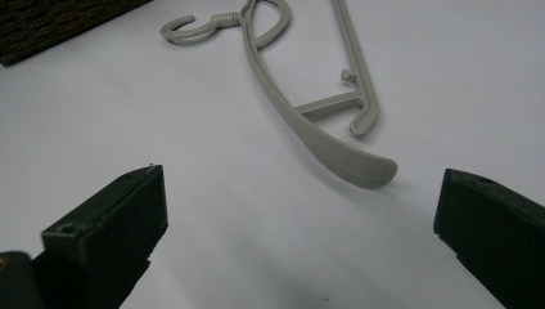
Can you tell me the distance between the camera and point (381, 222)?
145 millimetres

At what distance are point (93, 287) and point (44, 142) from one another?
0.734 feet

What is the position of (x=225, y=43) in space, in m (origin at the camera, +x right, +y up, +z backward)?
(-0.046, 0.109, -0.274)

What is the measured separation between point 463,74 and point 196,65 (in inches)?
8.64

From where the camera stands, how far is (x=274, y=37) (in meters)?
0.266

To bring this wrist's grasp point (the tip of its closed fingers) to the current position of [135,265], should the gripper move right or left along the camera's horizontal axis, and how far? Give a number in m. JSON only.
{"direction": "left", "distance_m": 0.043}

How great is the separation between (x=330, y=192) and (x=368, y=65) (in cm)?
12.4

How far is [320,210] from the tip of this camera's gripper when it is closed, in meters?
0.051

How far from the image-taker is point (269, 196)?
163 millimetres

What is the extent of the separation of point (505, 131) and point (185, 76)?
0.240m

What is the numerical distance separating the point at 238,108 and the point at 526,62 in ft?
0.705

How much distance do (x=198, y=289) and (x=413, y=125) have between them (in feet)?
0.526

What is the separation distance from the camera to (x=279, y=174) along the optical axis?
17.2cm

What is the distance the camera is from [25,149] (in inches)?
8.57

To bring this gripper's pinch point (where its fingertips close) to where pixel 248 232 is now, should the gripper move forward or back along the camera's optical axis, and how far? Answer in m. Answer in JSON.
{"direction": "forward", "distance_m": 0.039}

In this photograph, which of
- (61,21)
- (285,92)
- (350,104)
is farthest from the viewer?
(61,21)

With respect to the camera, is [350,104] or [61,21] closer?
[350,104]

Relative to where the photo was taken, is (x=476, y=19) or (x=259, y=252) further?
(x=476, y=19)

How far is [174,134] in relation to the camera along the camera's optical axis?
0.206 metres

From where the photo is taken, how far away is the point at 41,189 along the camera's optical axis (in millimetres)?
190

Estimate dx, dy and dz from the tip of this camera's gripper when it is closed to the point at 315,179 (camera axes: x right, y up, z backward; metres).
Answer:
(0.017, -0.008, -0.054)

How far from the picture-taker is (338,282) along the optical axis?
0.129m

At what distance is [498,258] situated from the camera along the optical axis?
0.227 feet

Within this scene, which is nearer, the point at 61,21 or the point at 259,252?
the point at 259,252

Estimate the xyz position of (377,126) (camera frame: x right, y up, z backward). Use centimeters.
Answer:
(7.0, 1.8, -18.5)

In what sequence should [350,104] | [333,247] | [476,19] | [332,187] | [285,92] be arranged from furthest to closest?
[476,19]
[285,92]
[350,104]
[332,187]
[333,247]

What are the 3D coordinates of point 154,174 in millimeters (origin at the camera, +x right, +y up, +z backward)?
(-33, -6, -80)
